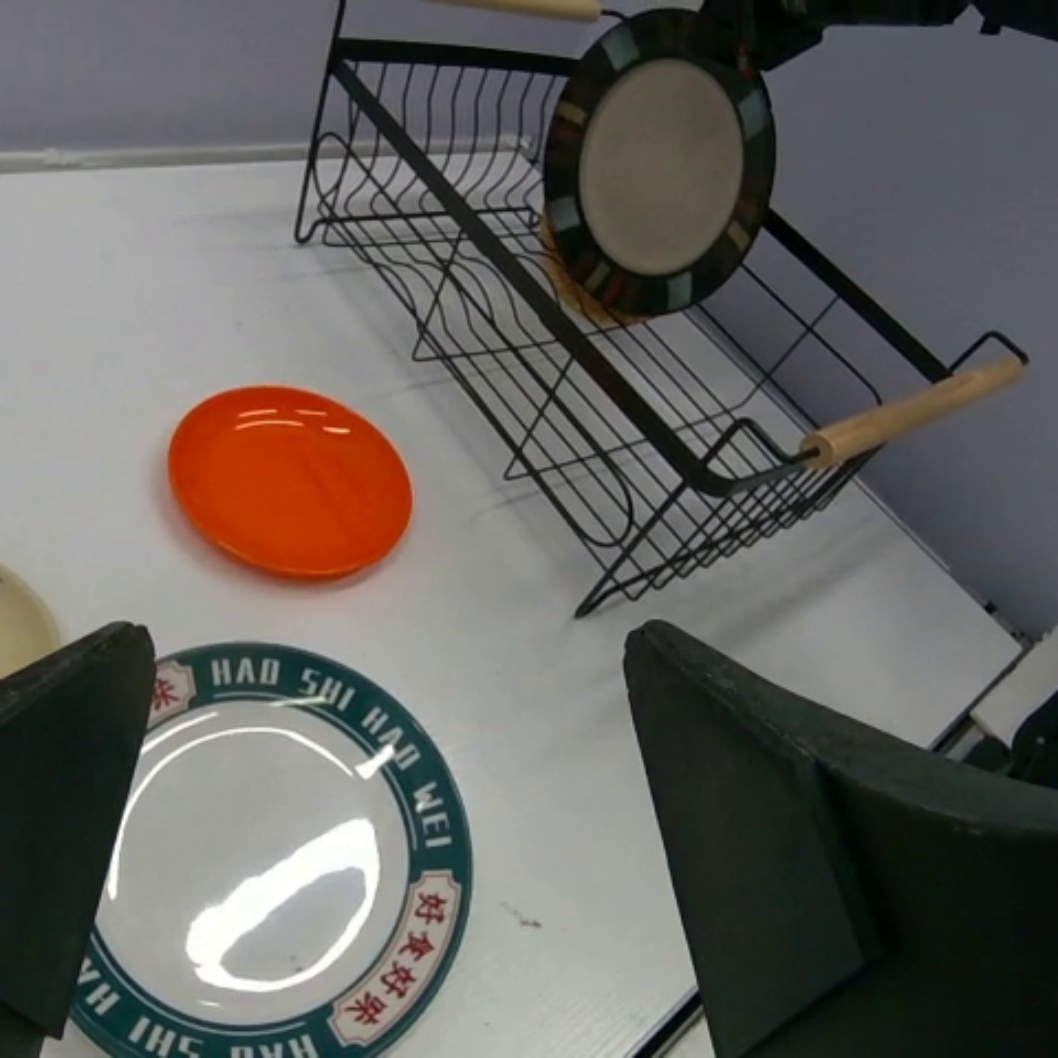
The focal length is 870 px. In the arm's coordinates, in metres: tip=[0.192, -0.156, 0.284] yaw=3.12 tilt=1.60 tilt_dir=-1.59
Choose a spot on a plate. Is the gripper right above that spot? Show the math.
Plate: pixel (287, 902)
Where the gripper would land: (193, 998)
Offset right in the image ≈ 0.035 m
Offset up in the image ≈ 0.042 m
Image right, in the arm's axes = (cos(yaw), sin(yaw)) = (cos(3.12), sin(3.12)) = (-1.000, 0.022)
Image up, in the arm's axes = (-sin(yaw), cos(yaw)) = (-0.022, -1.000)
Move = offset right * image right + offset up * image up = 0.035 * (-1.000, 0.022) + 0.042 * (-0.022, -1.000) = (-0.036, -0.041) m
New position = tip + move = (0.192, -0.156) + (-0.036, -0.041) = (0.156, -0.197) m
Length of the move = sqrt((-0.036)^2 + (-0.041)^2) = 0.055 m
Lined up (within 0.02 m)? 0.055 >= 0.02, so no
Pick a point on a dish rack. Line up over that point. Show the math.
Dish rack: pixel (660, 430)
Where the gripper would land: (193, 998)
Offset right in the image ≈ 0.183 m
Offset up in the image ≈ 0.253 m
Image right, in the arm's axes = (cos(yaw), sin(yaw)) = (cos(3.12), sin(3.12)) = (-1.000, 0.022)
Image up, in the arm's axes = (-sin(yaw), cos(yaw)) = (-0.022, -1.000)
Move = offset right * image right + offset up * image up = 0.183 * (-1.000, 0.022) + 0.253 * (-0.022, -1.000) = (-0.189, -0.249) m
New position = tip + move = (0.192, -0.156) + (-0.189, -0.249) = (0.003, -0.405) m
Length of the move = sqrt((-0.189)^2 + (-0.249)^2) = 0.313 m
Lined up before moving (within 0.02 m)? 0.313 >= 0.02, so no
